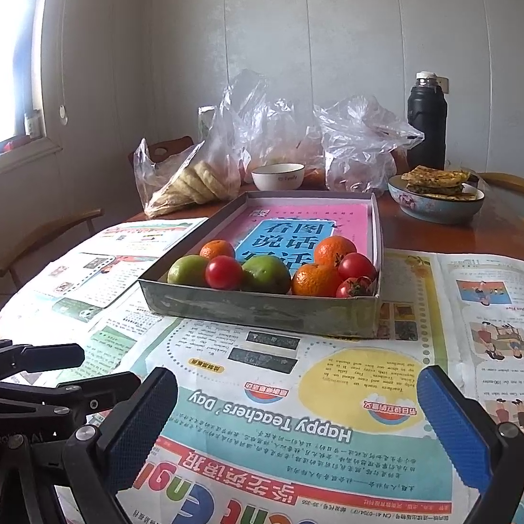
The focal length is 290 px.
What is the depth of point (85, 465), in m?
0.047
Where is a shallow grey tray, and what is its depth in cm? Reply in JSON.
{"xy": [353, 317], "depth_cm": 22.1}
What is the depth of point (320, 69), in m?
1.008
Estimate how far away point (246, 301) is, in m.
0.233
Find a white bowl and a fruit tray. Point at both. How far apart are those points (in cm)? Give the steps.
White bowl: at (274, 177), depth ≈ 55.2 cm
Fruit tray: at (284, 225), depth ≈ 43.1 cm
Offset in the image plane ≈ 12.5 cm
Depth offset = 55.2 − 43.1 = 12.1 cm
Straight-line distance = √(offset in the image plane² + depth offset²) = √(12.5² + 12.1²) = 17.4 cm
